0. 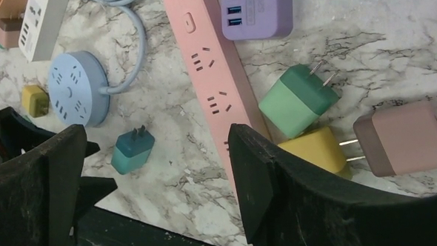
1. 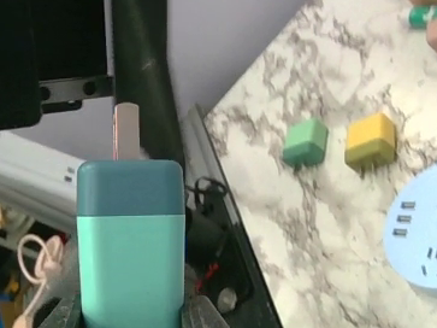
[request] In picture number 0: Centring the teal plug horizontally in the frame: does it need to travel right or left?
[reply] Right
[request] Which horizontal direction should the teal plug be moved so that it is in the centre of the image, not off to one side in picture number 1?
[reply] Left
